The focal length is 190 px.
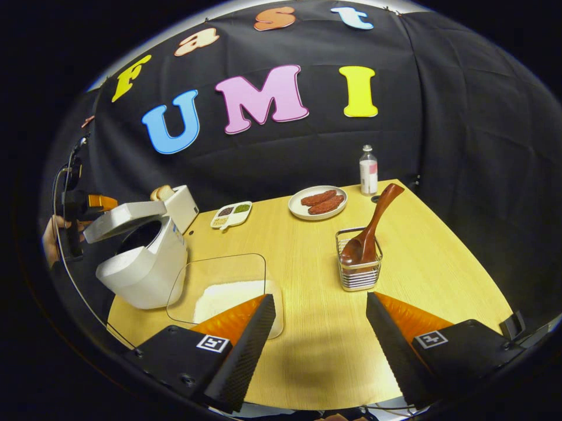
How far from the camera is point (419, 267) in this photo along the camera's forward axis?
0.298m

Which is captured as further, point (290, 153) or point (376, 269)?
point (290, 153)

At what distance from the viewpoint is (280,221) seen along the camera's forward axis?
2.005 ft

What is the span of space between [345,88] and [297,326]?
0.930 meters

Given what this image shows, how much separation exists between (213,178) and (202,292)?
0.592 m

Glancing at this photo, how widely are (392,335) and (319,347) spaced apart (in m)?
0.240

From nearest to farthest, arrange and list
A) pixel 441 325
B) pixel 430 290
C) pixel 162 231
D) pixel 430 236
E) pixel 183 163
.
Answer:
pixel 441 325 < pixel 430 290 < pixel 430 236 < pixel 162 231 < pixel 183 163

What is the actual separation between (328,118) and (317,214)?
47.8cm

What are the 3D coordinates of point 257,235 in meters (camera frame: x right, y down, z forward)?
(-0.075, 0.088, 0.574)

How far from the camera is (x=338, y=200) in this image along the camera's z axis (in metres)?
0.611

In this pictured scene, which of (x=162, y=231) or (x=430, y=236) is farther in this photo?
(x=162, y=231)

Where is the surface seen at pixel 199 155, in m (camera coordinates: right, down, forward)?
(-0.376, -0.277, 0.761)

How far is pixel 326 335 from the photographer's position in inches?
9.65

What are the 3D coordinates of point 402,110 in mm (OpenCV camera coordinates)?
(544, -559, 638)

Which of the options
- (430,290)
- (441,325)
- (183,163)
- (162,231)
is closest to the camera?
(441,325)

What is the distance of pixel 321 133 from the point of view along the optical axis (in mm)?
726

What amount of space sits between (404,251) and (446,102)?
2.603 feet

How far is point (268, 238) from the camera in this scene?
54.9 centimetres

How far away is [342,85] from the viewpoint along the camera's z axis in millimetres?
605

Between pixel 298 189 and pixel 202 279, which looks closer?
pixel 202 279

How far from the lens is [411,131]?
2.265 ft

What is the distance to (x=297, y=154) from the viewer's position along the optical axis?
0.774m

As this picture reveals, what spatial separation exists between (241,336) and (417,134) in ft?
3.497
